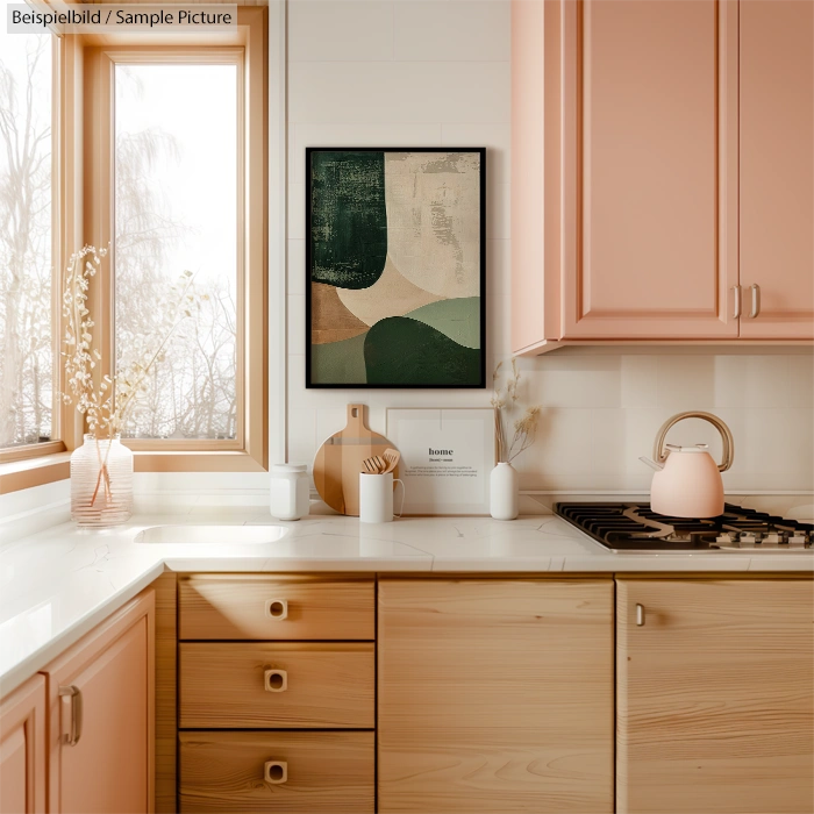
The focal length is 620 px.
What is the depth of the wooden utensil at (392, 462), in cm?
190.6
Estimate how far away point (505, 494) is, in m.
1.826
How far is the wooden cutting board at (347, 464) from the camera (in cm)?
191.7
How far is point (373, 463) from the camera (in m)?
1.880
